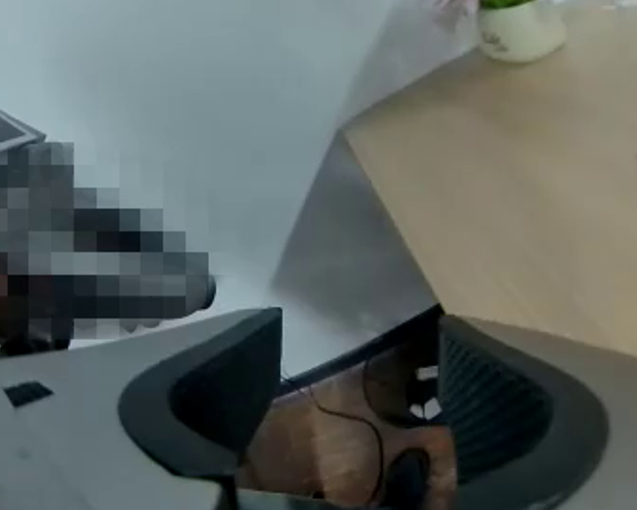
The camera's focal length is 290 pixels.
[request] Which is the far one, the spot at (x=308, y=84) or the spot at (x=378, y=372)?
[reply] The spot at (x=378, y=372)
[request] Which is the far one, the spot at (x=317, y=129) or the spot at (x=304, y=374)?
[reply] The spot at (x=304, y=374)
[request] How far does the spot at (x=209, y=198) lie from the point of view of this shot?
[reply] Roughly 0.515m
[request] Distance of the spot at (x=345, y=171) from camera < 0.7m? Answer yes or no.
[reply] Yes
